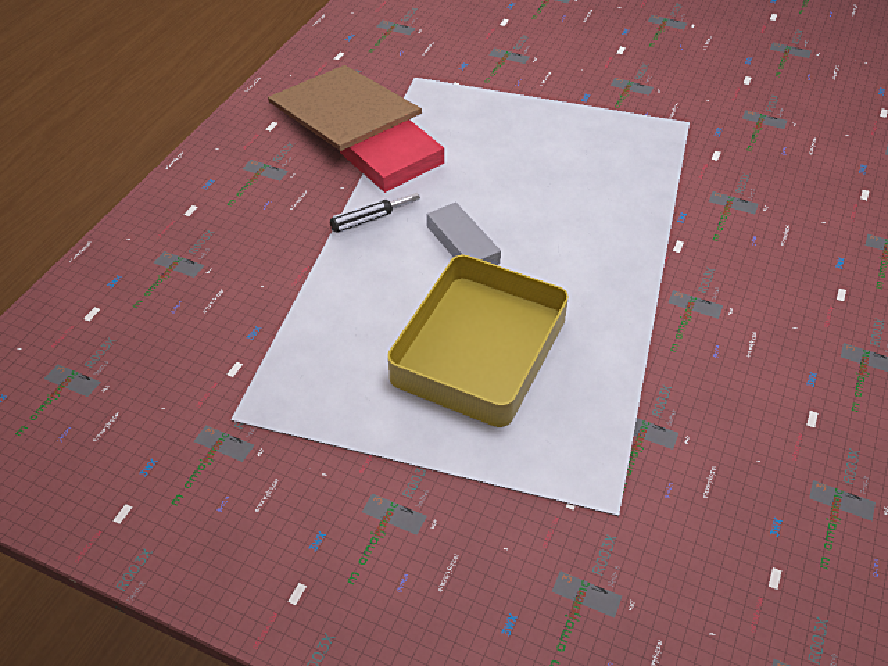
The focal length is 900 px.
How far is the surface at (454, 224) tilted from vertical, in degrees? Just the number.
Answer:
90
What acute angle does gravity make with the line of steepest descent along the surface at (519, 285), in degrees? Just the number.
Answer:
0
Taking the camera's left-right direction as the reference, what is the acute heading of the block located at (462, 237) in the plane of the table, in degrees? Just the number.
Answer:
59
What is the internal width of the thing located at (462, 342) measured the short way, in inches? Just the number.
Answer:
5.1
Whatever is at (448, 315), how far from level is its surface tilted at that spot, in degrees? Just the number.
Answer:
0
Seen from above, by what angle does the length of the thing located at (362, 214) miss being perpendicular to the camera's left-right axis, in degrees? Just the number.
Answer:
62
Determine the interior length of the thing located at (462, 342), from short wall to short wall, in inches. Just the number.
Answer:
6.4
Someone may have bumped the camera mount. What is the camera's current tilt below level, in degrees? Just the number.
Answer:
49
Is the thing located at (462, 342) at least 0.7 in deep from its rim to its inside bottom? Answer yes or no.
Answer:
Yes.
